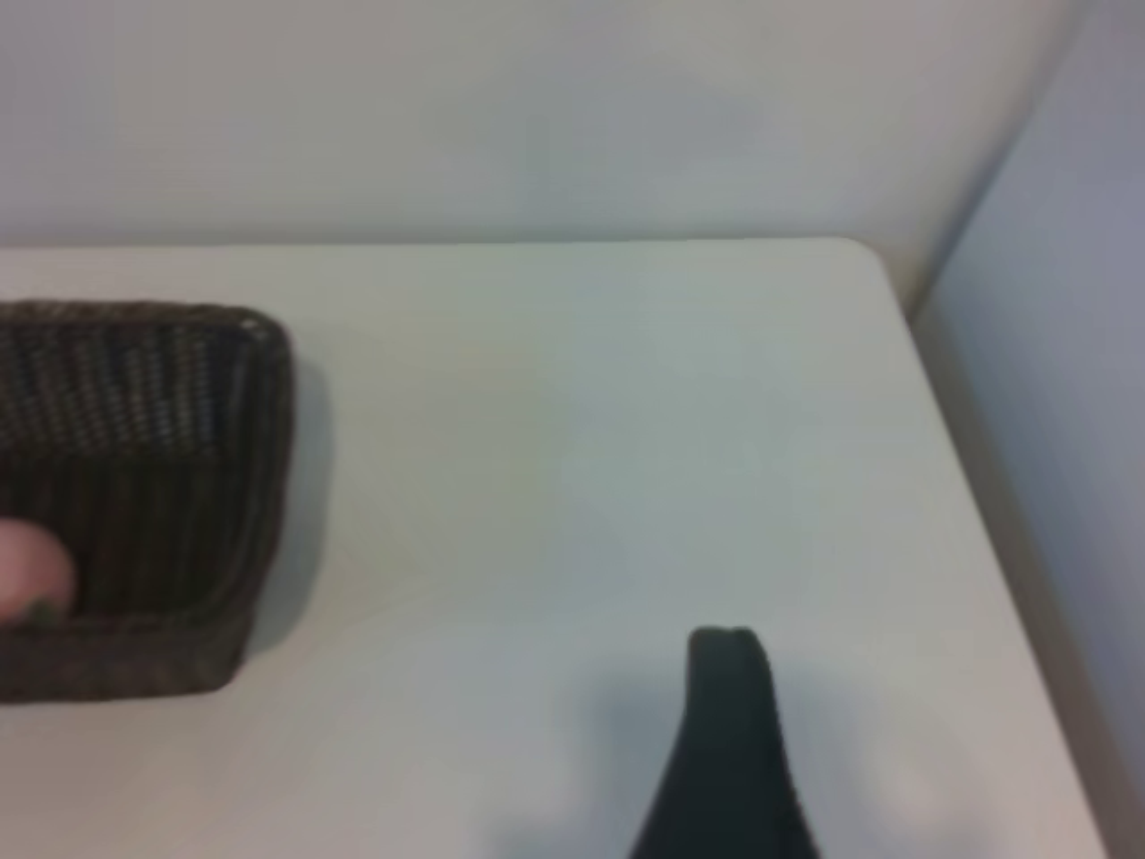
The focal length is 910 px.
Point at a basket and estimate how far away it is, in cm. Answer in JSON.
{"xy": [163, 358], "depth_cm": 52.7}
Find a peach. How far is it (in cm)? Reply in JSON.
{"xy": [33, 577], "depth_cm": 47.7}
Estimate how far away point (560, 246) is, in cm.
70.3
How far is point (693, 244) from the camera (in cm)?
71.3
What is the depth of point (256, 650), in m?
0.514
